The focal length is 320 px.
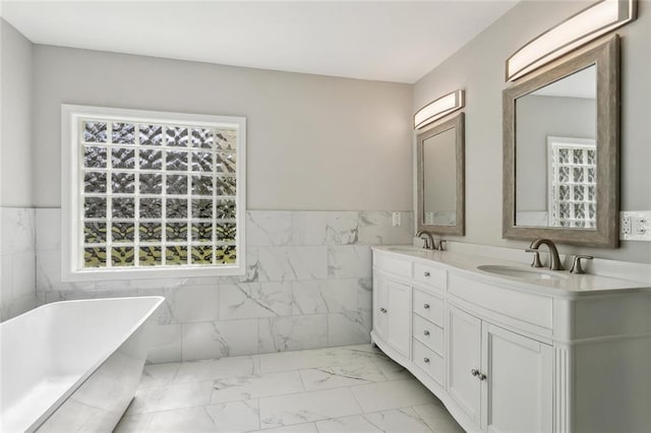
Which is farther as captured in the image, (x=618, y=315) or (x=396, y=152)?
(x=396, y=152)

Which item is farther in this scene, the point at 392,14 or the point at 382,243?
the point at 382,243

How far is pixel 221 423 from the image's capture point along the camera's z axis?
6.46ft

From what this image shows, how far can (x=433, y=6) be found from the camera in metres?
2.09

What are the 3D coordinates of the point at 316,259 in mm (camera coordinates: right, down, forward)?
(-83, 416, 3096)

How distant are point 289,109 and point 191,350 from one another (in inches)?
92.3

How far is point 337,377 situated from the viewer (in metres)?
2.52

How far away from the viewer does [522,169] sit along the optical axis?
6.63ft

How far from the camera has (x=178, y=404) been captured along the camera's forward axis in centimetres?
217

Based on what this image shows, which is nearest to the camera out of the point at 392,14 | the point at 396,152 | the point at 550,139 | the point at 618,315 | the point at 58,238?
the point at 618,315

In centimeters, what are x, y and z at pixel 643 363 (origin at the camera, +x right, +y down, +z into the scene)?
(131, 61, 133)

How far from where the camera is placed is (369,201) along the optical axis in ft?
10.6

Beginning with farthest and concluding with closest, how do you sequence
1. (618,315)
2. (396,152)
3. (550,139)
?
(396,152), (550,139), (618,315)

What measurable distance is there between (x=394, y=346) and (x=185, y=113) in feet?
8.74

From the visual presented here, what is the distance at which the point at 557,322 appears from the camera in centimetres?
126

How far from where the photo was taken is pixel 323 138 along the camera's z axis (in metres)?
3.11

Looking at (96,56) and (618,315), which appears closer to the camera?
(618,315)

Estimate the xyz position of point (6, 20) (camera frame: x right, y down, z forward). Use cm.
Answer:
(-225, -138, 227)

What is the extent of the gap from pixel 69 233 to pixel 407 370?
298 centimetres

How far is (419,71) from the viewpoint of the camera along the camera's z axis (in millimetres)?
3047

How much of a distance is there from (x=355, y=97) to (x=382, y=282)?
5.95 feet

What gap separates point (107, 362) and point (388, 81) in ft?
10.4

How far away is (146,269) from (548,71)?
3.24 meters
